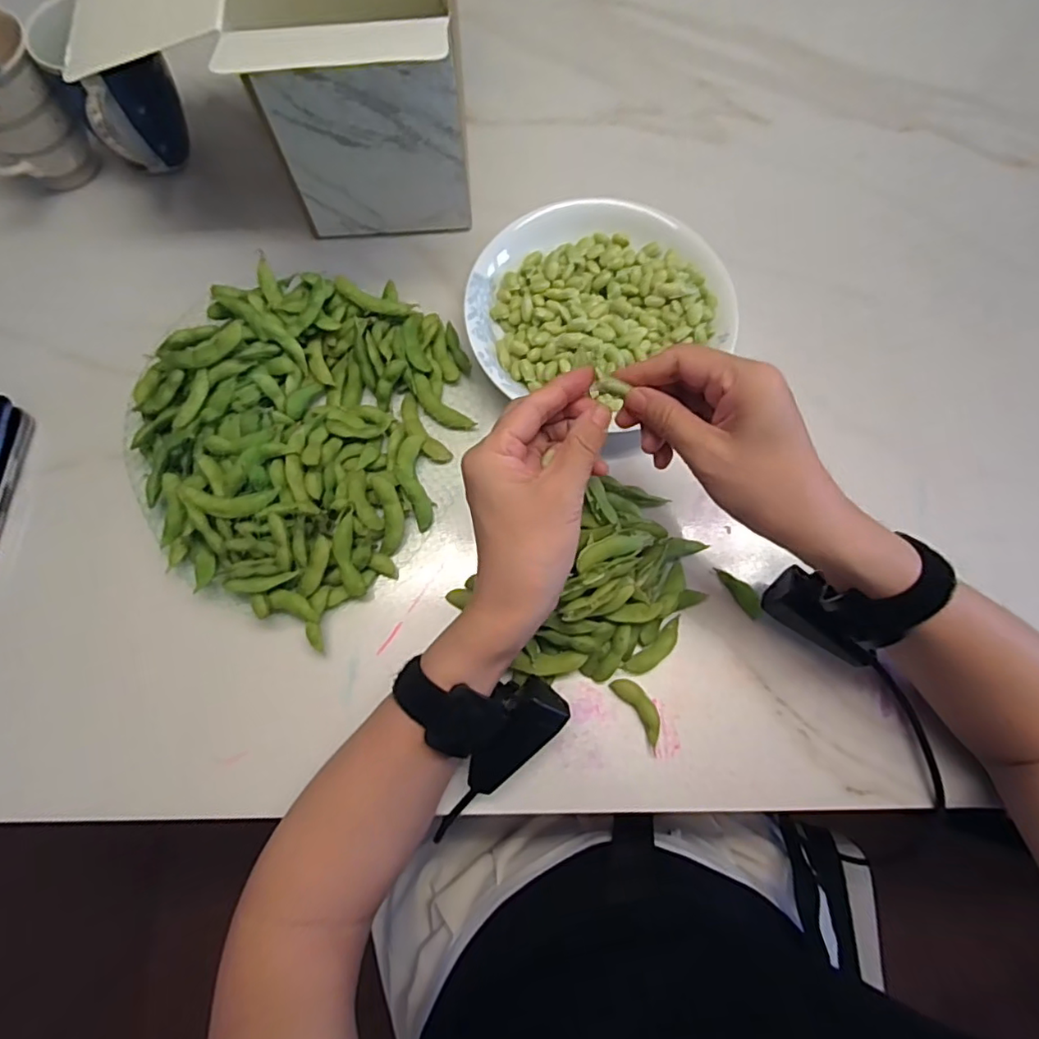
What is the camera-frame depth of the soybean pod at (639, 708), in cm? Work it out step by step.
Edges: (610, 682), (656, 750)
Actual span across the line of sight ≈ 5.3 cm
Span in the image = √((656 - 610)² + (750 - 682)²) = 82 px
Focal length ≈ 580 px
Distance from the camera = focal length × actual span / span in the image = 580 × 5.3 / 82 = 37.5 cm
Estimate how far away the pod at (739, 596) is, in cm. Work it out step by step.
Edges: (716, 568), (760, 617)
Actual span across the line of sight ≈ 4.5 cm
Span in the image = √((760 - 716)² + (617 - 568)²) = 66 px
Distance from the camera = focal length × actual span / span in the image = 580 × 4.5 / 66 = 39.5 cm
